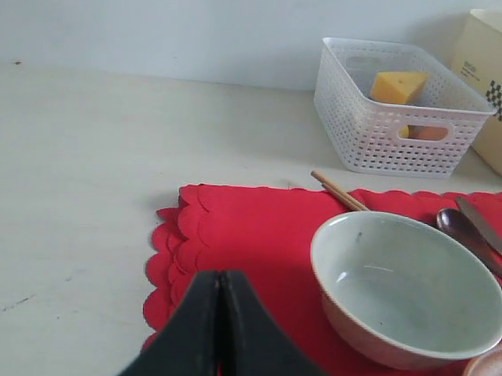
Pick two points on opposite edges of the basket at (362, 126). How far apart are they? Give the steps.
Actual size ≈ 22.2 cm
Opposite edges: (314, 102), (487, 117)
Size in the image = √((487 - 314)² + (117 - 102)²) = 174 px
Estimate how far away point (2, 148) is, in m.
0.462
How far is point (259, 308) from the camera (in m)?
0.094
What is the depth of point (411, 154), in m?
0.485
